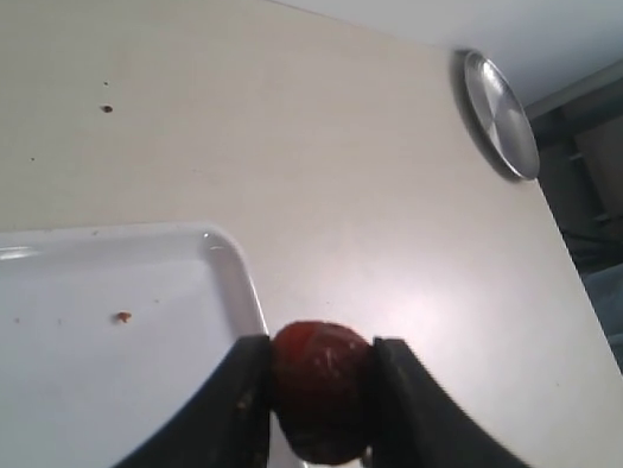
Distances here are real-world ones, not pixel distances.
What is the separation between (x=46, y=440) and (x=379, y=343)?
0.620 feet

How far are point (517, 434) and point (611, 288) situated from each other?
1.745 m

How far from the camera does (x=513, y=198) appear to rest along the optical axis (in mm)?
771

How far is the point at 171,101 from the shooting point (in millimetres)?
363

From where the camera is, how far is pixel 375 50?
0.613 m

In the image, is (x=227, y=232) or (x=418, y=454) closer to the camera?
(x=418, y=454)

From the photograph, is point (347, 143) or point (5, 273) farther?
point (347, 143)

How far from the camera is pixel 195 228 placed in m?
0.331

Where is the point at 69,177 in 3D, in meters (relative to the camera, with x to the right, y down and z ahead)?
(-0.120, -0.028, 0.293)

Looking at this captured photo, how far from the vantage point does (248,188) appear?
38.9 cm

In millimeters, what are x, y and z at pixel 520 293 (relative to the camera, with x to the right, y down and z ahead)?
(241, 69, 674)

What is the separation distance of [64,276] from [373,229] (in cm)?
27.1

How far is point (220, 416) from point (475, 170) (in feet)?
2.178

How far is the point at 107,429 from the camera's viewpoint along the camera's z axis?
0.863 ft

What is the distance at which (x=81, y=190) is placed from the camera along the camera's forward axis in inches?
11.60

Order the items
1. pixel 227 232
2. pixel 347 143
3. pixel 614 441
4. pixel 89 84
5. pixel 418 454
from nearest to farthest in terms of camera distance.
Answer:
pixel 418 454 < pixel 89 84 < pixel 227 232 < pixel 347 143 < pixel 614 441

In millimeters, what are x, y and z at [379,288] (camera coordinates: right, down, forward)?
(54, 43, 464)

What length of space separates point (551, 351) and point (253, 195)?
46.0cm

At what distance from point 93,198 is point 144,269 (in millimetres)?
44

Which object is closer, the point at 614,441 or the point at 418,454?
the point at 418,454

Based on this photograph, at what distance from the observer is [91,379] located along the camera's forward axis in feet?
0.871

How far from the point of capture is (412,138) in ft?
1.982

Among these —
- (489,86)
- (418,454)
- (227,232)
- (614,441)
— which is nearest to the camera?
(418,454)
